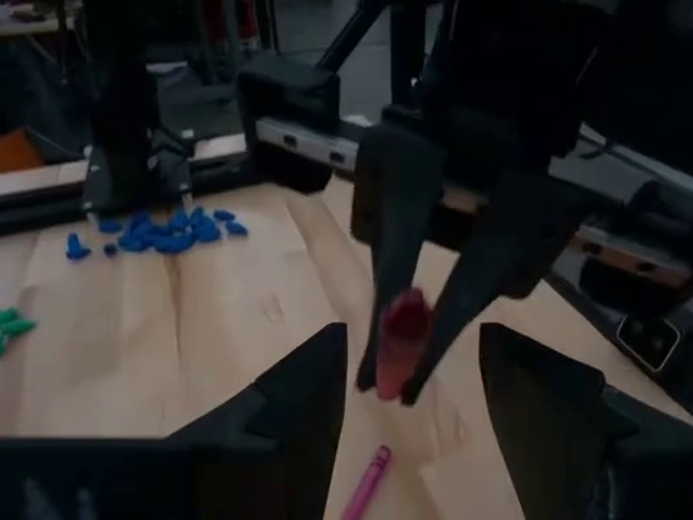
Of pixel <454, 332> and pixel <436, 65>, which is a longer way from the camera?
Pixel <436, 65>, by depth.
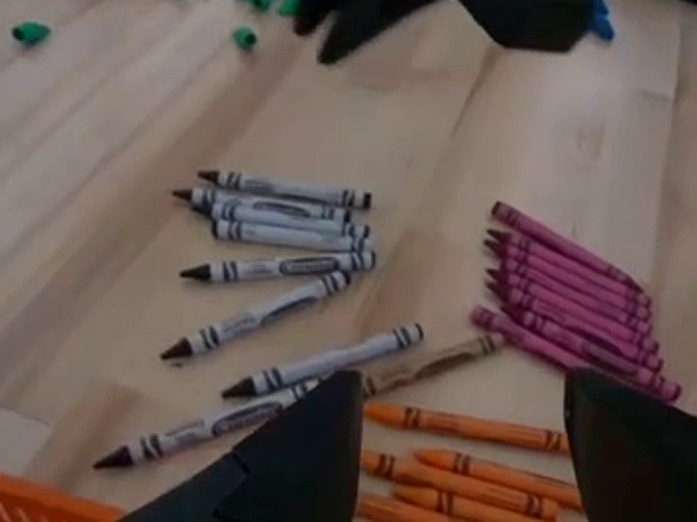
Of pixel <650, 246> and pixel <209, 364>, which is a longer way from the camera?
Pixel <650, 246>, by depth.
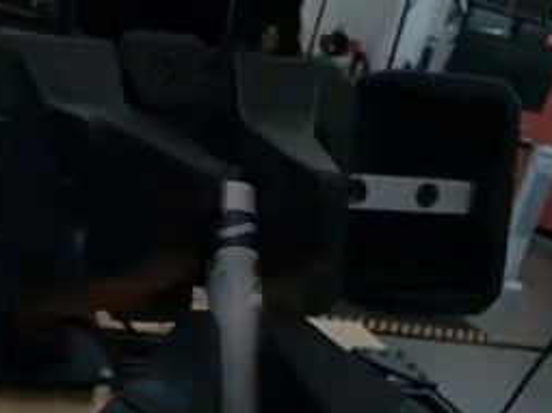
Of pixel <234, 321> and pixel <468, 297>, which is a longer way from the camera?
Pixel <468, 297>, by depth.
